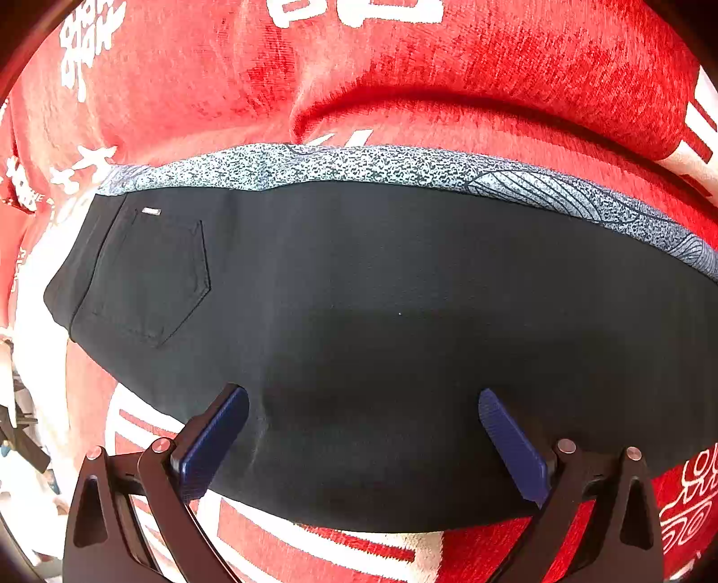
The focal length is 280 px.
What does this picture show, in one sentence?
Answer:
It shows an open gripper over a black garment lying on red fabric with white designs.
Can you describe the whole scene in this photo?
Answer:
A black garment with a pocket is laid out on red fabric with white patterns, and a strip of speckled grey-blue patterned cloth shows along its upper edge. Two dark gripper fingers with blue pads reach in from the bottom of the view. The left edge shows a bright, cluttered area.
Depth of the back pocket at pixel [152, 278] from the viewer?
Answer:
Approx. 7.1 inches
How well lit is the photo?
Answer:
It is brightly lit overall, with the left edge looking washed out.
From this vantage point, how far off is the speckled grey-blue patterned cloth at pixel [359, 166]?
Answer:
Approx. 6.4 inches
